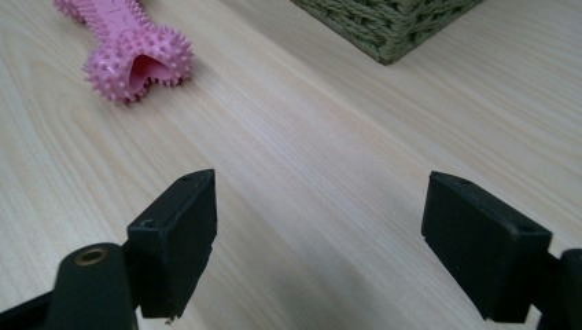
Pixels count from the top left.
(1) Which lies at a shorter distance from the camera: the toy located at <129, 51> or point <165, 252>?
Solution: point <165, 252>
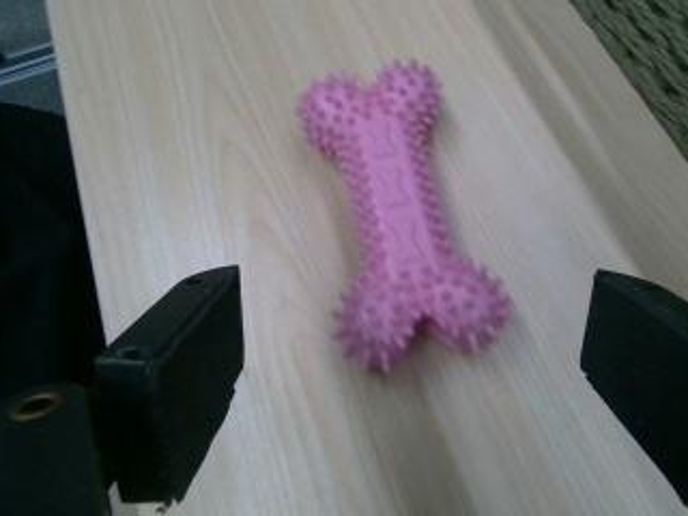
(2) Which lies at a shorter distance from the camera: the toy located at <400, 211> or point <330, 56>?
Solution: toy located at <400, 211>
